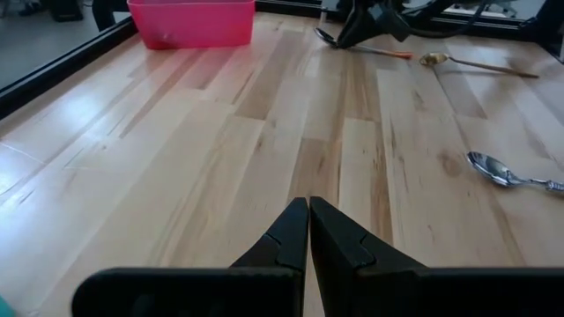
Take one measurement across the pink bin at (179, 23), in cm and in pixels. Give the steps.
Actual span: about 17.2 cm
Edge pixels: (136, 24), (252, 24)
Span in pixels = 252 - 136 = 116 px
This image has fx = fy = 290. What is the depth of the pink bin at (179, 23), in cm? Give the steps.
Distance from the camera = focal length * actual span / span in pixels = 290 * 17.2 / 116 = 43.0 cm
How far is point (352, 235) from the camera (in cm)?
7.3
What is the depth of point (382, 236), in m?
0.223
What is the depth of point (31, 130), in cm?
29.5
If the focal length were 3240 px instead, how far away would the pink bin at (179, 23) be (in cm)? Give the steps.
Distance from the camera = focal length * actual span / span in pixels = 3240 * 17.2 / 116 = 480.4 cm
